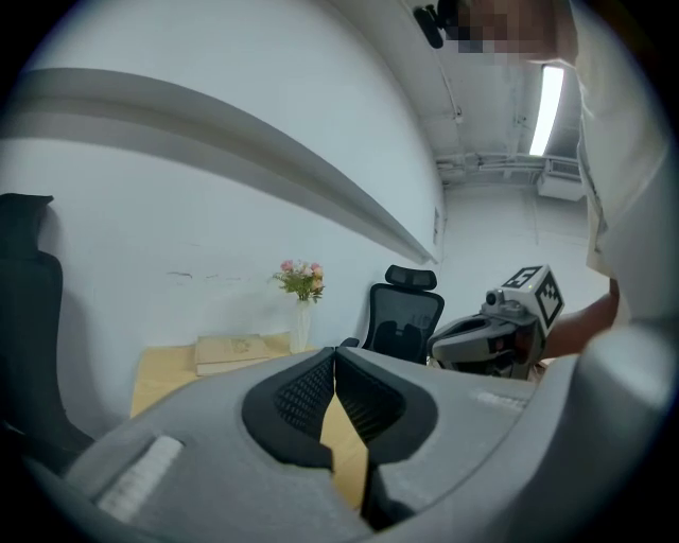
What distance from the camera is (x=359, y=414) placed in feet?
0.233

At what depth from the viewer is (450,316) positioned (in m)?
2.524

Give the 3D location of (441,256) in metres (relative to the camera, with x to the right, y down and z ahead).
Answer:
(1.974, -0.266, 2.757)

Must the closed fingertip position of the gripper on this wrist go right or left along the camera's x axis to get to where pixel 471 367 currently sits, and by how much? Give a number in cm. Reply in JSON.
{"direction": "right", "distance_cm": 15.4}

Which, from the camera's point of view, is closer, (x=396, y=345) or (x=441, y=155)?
(x=396, y=345)

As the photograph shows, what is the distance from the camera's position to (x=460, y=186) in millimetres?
2595

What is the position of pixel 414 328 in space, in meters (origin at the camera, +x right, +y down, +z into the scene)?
(0.530, 0.411, 1.028)

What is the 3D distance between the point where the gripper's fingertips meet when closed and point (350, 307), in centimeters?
98.3

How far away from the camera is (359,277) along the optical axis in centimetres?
109.6

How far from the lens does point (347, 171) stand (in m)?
0.646

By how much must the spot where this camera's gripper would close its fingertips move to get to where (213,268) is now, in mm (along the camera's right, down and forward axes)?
(-435, -57, 355)

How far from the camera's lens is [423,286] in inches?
41.11

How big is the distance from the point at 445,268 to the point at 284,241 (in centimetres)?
302.9

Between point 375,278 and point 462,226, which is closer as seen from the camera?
point 375,278

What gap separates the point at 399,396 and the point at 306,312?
0.528m

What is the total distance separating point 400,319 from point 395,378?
1136 mm

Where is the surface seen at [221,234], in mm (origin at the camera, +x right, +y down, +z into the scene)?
(-402, -120, 469)

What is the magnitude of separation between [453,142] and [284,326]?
3.057 metres

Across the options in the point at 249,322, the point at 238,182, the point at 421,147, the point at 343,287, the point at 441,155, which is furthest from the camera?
the point at 441,155

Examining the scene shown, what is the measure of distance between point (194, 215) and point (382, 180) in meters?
0.948

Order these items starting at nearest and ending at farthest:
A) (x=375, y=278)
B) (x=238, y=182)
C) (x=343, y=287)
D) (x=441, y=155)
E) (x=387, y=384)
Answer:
(x=387, y=384)
(x=238, y=182)
(x=343, y=287)
(x=375, y=278)
(x=441, y=155)

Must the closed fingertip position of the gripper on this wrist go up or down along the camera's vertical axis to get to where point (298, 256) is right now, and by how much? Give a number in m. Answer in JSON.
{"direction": "up", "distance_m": 0.117}

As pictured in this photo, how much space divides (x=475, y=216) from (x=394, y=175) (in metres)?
2.642

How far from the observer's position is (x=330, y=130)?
54.2 cm

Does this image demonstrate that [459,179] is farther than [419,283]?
Yes

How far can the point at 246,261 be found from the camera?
0.549 meters

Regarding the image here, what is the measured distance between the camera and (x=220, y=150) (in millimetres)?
400
